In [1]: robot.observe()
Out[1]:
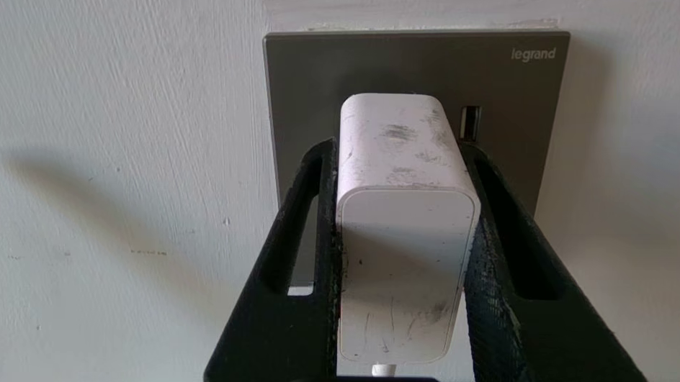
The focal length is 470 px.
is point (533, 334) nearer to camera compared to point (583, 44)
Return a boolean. True
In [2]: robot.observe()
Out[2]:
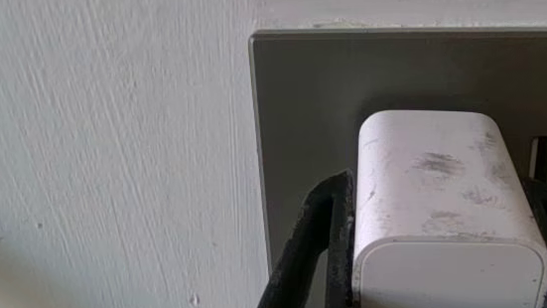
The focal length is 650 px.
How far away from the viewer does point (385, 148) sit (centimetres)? Roughly 11.8cm from the viewpoint.
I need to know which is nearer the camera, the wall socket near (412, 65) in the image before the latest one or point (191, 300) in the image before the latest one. I'd say the wall socket near (412, 65) in the image before the latest one.
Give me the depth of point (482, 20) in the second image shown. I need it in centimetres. Roughly 14.0cm.
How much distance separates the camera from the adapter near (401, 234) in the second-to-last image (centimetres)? Its depth is about 10.0cm.
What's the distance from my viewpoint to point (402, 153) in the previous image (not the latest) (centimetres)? Somewhere near 10.4cm.
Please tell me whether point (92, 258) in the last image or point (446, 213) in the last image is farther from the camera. The more distant is point (92, 258) in the last image.
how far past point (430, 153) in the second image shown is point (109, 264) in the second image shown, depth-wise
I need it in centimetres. That's about 5.5cm.
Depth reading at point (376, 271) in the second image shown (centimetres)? I'd estimate 9.5cm.
